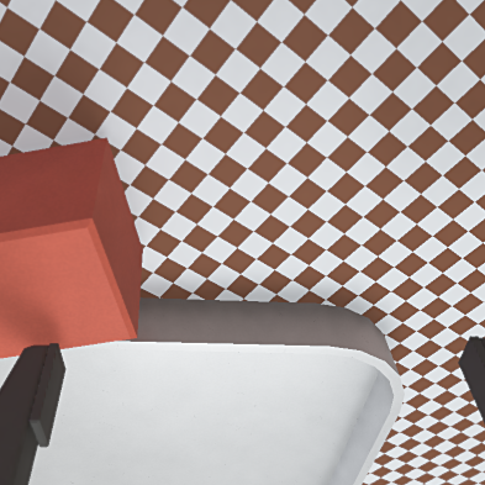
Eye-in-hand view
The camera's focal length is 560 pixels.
Query: Is the gripper to the left of the block at (41, 249) in the image? (yes/no)
Result: no
Query: My fingers vs the tray at (124, 427): how far apart, left to right (inches)? Tell me briefly.
Result: About 2.0in left.
Query: my fingertips and the surface at (220, 378), less than 5.7in apart? (yes/no)
Result: yes
